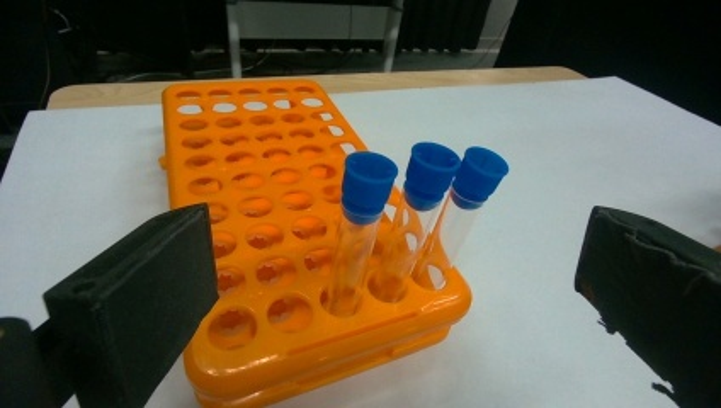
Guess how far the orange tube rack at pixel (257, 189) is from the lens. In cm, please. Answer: About 20.6cm from the camera.
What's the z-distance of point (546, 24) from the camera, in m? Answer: 1.285m from the camera.
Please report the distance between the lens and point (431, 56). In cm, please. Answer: The camera is 247.0cm from point (431, 56).
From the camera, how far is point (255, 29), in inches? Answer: Around 62.9in.
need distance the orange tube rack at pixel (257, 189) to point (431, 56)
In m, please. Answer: It comes to 2.523m.
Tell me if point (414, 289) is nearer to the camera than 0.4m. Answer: yep
